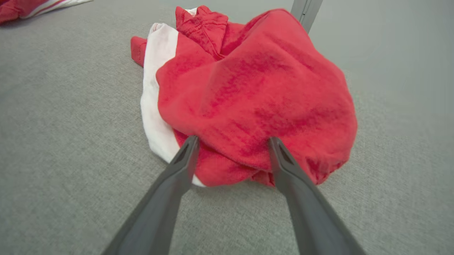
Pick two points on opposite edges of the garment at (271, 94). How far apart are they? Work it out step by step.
Physical span ≈ 16.0 cm
Edges: (142, 96), (349, 94)
Apparent span = √((349 - 142)² + (96 - 94)²) = 207 px
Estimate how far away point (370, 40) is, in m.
0.473
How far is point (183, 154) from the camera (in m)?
0.092
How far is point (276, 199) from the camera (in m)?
0.126
